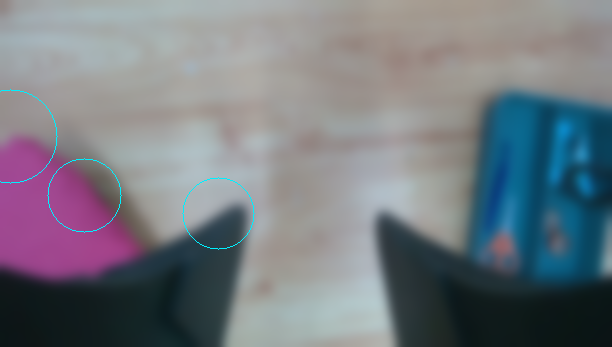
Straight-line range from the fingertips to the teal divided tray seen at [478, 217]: 28cm.
